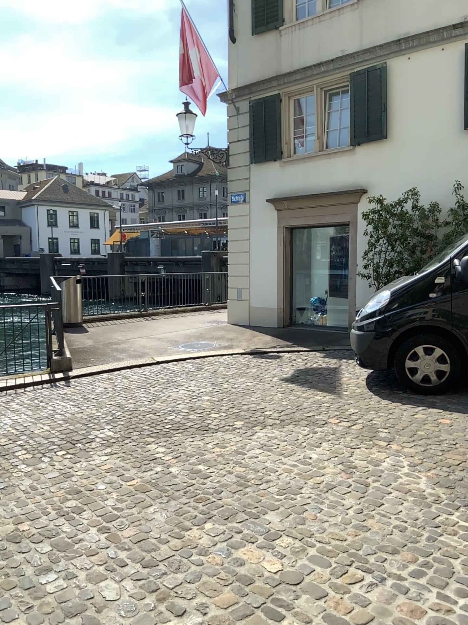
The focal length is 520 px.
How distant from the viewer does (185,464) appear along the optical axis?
12.3 feet

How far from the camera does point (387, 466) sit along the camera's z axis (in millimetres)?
3604

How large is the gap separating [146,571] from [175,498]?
765mm

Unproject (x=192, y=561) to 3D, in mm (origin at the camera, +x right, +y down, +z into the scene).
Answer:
(-206, 1218, 2521)

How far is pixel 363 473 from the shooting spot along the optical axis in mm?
3492

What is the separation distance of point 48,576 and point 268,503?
1.26 metres

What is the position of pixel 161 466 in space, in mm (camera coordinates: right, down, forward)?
(-533, 1118, 3730)

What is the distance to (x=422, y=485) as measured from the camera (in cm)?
329

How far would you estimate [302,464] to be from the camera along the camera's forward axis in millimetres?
3676

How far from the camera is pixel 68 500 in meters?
3.24

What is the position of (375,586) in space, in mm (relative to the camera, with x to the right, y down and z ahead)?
(616, 1207, 2277)

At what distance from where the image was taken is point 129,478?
354cm

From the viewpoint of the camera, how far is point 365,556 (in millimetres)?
2510

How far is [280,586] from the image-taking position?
231 cm
